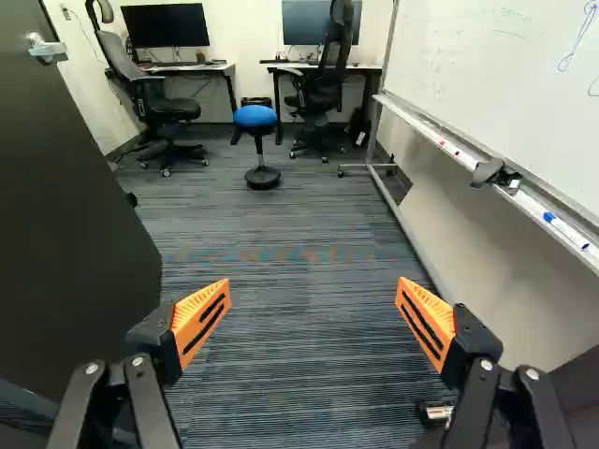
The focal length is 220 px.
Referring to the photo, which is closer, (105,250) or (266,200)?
(105,250)

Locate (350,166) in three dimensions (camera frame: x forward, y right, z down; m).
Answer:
(2.078, 0.395, -0.630)

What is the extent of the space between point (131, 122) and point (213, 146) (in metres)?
0.972

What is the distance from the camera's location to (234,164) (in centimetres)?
229.6

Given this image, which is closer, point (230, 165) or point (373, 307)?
point (373, 307)

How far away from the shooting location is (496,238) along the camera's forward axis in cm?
87.6

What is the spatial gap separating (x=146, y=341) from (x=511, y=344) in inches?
44.07

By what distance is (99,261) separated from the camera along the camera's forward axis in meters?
0.711

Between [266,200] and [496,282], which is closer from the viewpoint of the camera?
[496,282]

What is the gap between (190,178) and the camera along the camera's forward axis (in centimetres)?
206.3

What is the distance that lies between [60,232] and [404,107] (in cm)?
164.1

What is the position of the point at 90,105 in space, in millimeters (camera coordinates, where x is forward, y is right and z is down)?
(2028, -2049, -1214)

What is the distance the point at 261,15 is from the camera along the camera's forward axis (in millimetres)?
2329

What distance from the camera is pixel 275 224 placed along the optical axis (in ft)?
5.136

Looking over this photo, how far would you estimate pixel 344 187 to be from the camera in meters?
1.958

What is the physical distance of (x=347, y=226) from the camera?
1557mm

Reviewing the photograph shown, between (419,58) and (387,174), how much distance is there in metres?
1.054

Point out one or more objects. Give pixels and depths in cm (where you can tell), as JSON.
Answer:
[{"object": "door", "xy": [76, 225], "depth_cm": 65.0}, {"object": "blue-topped stool", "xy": [255, 116], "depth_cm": 156.0}, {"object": "handle", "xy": [46, 49]}]
